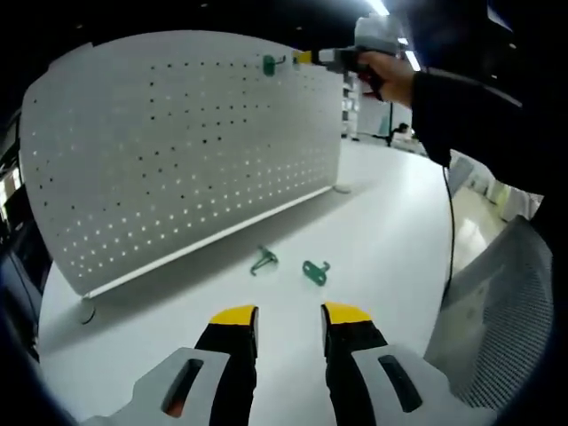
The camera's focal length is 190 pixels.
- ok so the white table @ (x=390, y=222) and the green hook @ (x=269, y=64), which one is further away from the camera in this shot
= white table
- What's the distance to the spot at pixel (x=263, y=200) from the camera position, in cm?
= 38.7
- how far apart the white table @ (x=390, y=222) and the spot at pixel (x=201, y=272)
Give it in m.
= 0.402
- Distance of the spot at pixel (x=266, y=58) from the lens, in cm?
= 25.4
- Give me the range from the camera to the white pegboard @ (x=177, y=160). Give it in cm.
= 23.6
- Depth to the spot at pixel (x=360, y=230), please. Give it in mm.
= 366
